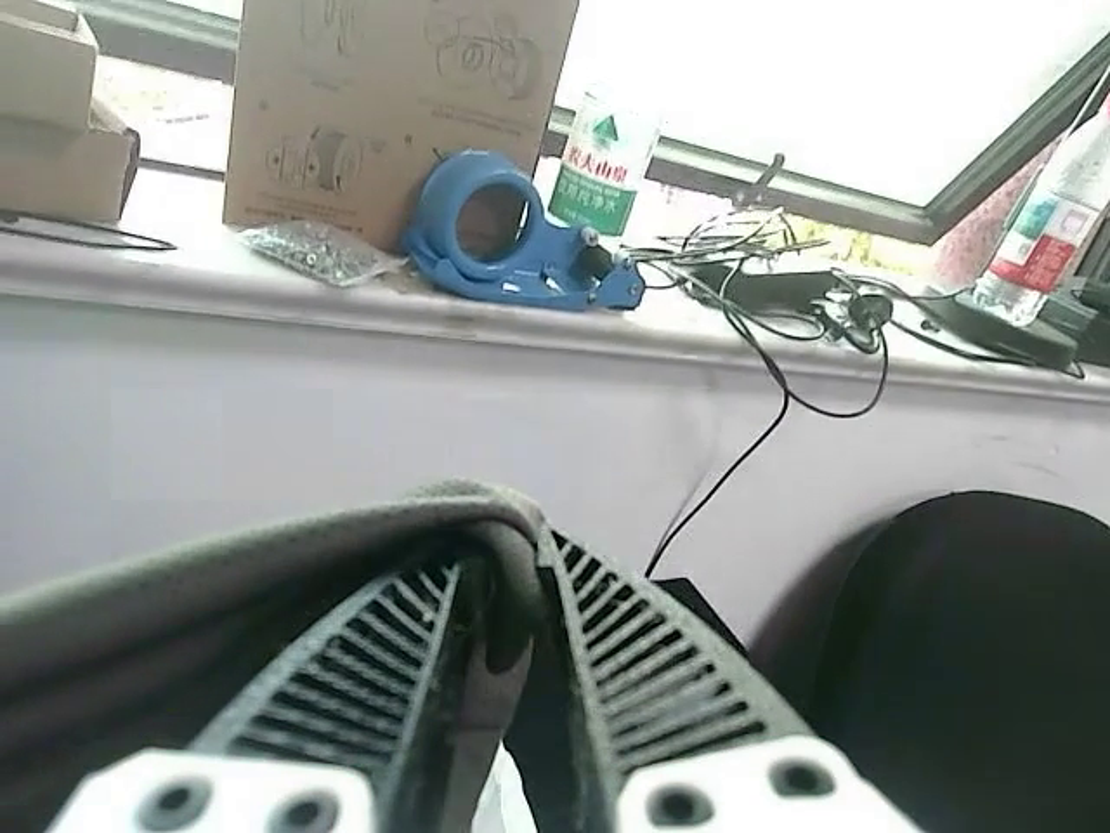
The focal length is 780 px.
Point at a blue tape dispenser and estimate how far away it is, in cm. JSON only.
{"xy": [557, 268], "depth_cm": 51.3}
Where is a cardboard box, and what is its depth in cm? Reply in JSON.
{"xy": [356, 91], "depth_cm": 43.3}
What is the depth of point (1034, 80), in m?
0.943
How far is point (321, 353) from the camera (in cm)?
46.5
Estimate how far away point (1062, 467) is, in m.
0.837
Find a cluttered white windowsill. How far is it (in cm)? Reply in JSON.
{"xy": [205, 278], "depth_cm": 40.4}
